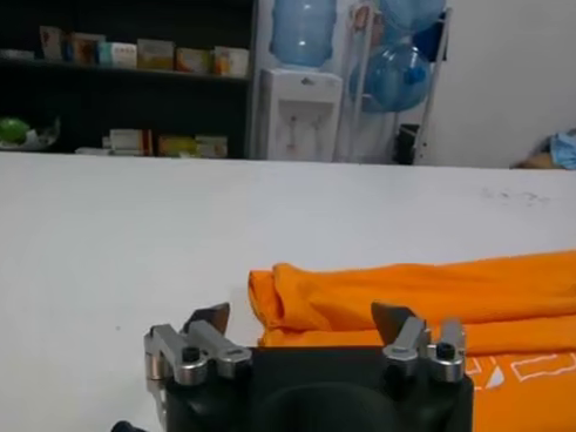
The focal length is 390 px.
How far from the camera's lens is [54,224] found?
0.395 meters

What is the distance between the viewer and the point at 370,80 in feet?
5.355

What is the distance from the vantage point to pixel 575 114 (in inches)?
88.95

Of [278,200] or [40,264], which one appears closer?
[40,264]

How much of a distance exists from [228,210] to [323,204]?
12.6cm

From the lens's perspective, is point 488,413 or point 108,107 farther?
point 108,107

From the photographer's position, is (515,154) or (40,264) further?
(515,154)

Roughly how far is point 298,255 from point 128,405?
209mm

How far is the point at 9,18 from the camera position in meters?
1.549

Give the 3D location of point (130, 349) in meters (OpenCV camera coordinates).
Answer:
(-0.104, 0.088, 0.252)

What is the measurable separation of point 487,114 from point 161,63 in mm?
1720

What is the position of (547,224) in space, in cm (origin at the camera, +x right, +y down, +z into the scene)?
(35.4, 1.2, 52.7)

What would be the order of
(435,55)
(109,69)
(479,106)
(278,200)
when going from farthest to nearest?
(479,106)
(435,55)
(109,69)
(278,200)

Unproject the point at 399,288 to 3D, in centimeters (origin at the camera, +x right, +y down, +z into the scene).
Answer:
(9.7, 6.3, 33.7)

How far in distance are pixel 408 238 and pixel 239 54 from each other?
132.3cm

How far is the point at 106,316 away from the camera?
279 millimetres

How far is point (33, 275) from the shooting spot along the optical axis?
31.4 centimetres

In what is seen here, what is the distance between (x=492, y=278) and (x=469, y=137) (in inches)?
81.60

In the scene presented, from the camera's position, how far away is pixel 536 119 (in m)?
2.221

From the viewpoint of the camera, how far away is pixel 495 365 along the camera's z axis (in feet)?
0.833

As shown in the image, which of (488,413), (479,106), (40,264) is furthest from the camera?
(479,106)

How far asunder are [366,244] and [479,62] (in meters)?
2.020

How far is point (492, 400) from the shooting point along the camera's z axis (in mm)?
228
